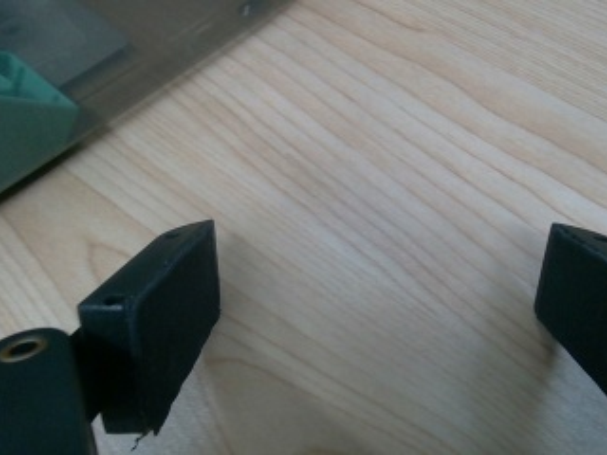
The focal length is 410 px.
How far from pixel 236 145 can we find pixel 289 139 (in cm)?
1.6

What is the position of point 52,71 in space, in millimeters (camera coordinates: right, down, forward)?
(-84, -53, 145)

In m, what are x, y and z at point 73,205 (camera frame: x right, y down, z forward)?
(-0.065, -0.006, 0.121)

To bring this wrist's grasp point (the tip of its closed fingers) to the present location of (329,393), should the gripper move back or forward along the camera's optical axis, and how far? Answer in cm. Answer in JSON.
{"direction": "back", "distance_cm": 1.9}

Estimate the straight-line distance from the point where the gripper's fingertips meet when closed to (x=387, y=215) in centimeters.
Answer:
1.1

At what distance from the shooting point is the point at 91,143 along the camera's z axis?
132 millimetres

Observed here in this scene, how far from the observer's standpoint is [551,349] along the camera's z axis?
0.303 ft

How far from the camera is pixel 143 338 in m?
0.063

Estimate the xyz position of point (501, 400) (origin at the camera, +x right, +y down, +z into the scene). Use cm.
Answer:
(4.4, 3.9, 8.8)

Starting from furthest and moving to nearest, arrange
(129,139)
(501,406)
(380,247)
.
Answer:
(129,139) → (380,247) → (501,406)

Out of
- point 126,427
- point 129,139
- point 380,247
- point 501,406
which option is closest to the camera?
point 126,427

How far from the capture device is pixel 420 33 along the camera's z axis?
0.147 metres

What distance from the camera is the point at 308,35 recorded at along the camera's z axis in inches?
5.89

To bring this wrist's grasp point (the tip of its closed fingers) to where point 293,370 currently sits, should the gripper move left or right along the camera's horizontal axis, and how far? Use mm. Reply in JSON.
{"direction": "left", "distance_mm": 20}

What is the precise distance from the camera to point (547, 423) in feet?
0.280

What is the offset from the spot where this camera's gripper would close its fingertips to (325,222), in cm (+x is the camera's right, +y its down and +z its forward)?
(-1.2, -0.8, 0.2)

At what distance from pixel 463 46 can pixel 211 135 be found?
94mm

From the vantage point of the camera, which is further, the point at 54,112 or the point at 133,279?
the point at 54,112

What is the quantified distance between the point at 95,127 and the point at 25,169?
0.023 metres

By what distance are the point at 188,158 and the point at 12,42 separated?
0.277 feet

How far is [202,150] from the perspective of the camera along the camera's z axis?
0.128 meters

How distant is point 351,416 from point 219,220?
6.1 centimetres

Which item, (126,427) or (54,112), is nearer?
(126,427)

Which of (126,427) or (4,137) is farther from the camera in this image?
(4,137)

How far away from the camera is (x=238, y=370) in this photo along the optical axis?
0.316 ft

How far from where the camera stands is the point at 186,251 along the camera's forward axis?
0.076 meters

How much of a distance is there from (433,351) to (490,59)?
0.342ft
